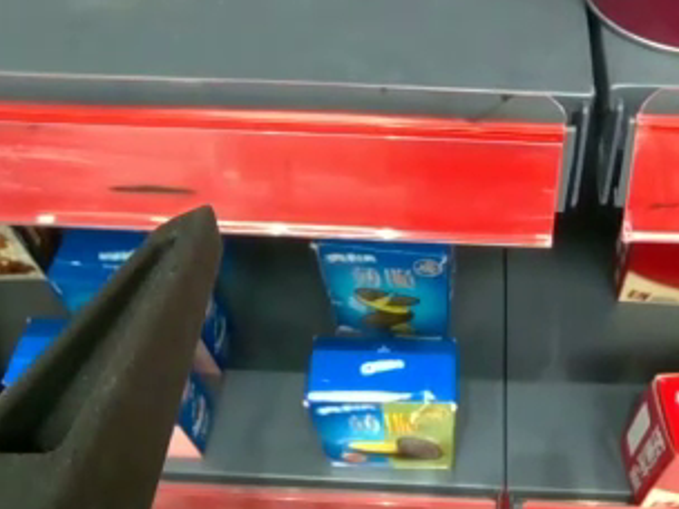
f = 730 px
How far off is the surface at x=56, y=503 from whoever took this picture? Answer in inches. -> 3.0
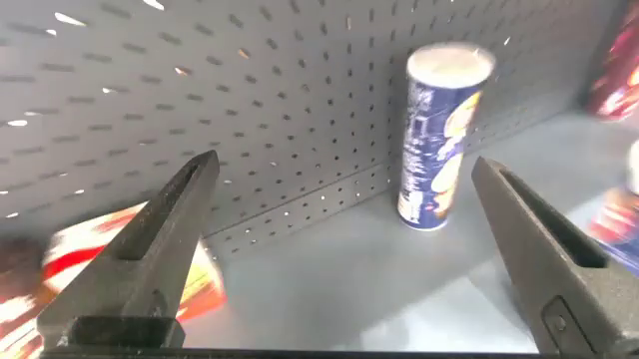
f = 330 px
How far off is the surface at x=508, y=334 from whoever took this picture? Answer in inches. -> 12.9
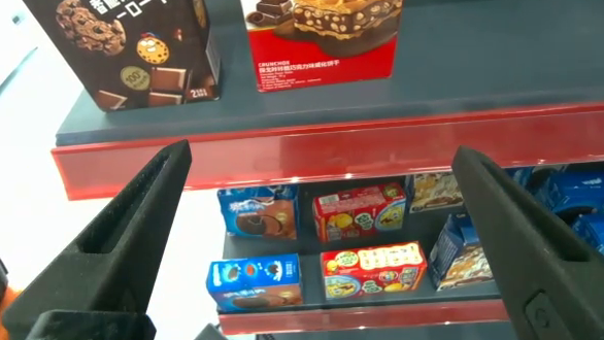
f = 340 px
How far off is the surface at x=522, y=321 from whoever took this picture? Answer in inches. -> 3.4
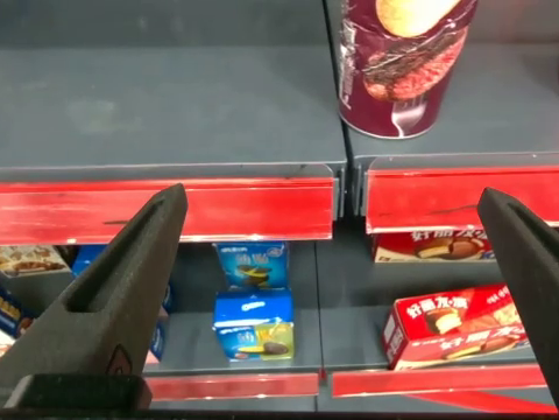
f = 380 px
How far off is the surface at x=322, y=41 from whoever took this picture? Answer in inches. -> 12.0
